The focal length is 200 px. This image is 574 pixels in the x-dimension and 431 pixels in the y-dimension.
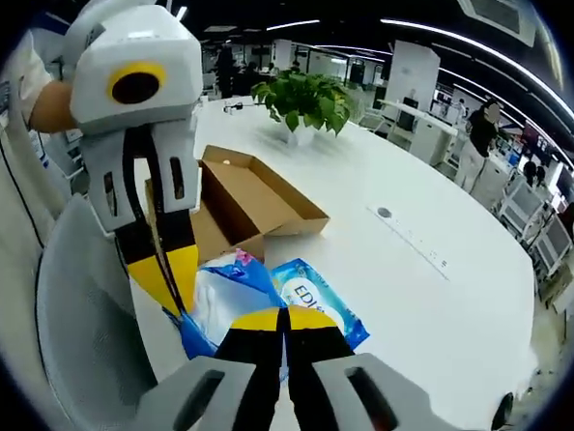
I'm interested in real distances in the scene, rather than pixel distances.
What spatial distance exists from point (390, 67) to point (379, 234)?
583.8 cm

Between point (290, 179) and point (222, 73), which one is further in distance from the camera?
point (222, 73)

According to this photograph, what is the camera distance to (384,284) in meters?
0.339

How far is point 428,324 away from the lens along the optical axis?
0.885ft

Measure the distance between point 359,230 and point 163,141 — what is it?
16.69 inches

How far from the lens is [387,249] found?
403 millimetres

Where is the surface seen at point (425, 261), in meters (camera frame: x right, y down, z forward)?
(0.319, 0.104, 0.381)

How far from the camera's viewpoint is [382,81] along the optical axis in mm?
4362

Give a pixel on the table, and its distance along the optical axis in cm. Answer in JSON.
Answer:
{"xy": [437, 308], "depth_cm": 29.1}

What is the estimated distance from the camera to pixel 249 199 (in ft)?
1.262

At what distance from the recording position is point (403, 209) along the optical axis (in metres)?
0.514

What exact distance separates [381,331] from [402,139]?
4348mm

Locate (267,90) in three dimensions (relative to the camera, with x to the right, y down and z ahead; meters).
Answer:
(-0.072, -0.470, 0.659)

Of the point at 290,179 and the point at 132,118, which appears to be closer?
the point at 132,118

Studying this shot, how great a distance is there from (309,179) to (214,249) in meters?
0.341

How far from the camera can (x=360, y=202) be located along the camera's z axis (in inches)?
20.49

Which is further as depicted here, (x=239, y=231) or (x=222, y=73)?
(x=222, y=73)

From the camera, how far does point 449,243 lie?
0.426 m
